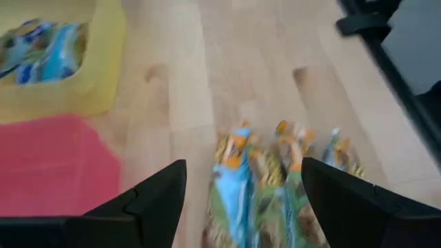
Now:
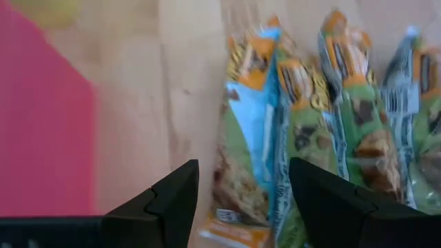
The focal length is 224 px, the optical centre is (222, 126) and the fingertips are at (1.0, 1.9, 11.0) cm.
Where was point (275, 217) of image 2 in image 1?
out of view
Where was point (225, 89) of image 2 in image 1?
[212, 170]
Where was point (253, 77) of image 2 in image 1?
[232, 161]
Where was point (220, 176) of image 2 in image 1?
[207, 233]
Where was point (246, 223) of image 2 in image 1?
out of view
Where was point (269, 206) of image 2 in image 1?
out of view
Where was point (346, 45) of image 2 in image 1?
[290, 142]
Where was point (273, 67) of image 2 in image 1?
[245, 155]
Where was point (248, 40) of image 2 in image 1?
[229, 135]
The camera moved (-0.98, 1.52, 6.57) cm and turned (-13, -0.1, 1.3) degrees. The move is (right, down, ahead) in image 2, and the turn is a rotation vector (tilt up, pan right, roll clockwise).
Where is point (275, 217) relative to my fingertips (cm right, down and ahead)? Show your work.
Same point in image 1: out of view, so can't triangulate
Estimated depth ≈ 10.5 cm
Right of the camera = (x − centre x) × depth ÷ focal length = (275 − 222) × 10.5 ÷ 224 = 2.5 cm
Down from the camera = (y − centre y) × depth ÷ focal length = (217 − 126) × 10.5 ÷ 224 = 4.3 cm
Offset = (right, down, depth) − fingertips = (2.5, 4.3, 10.5) − (1.0, 1.9, 11.0) = (1.5, 2.4, -0.5) cm
Would the fingertips close on that exact spot? no
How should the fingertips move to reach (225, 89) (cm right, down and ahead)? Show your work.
Same point in image 1: (212, 170)
Lens distortion: small
With the camera's turn undone = (212, 170) rotated by (13, 0.1, -1.3) degrees = (213, 119)
Parallax in y = 119 − 89 = 30 px
Pixels from centre = 119 − 126 = -7 px
Depth = (focal length × move down − pixels from centre × move ahead) ÷ parallax = (224 × 1.52 − (-7) × 6.57) ÷ 30 = (340.48 − (-45.99)) ÷ 30 = 386.47 ÷ 30 = 12.9 cm
Right of the camera = (x − centre x) × depth ÷ focal length = (225 − 222) × 12.9 ÷ 224 = 0.2 cm
Down from the camera = (y − centre y) × depth ÷ focal length = (89 − 126) × 12.9 ÷ 224 = -2.1 cm
Offset = (right, down, depth) − fingertips = (0.2, -2.1, 12.9) − (1.0, 1.9, 11.0) = (-0.8, -4.0, 1.9) cm
Would the fingertips close on that exact spot? no
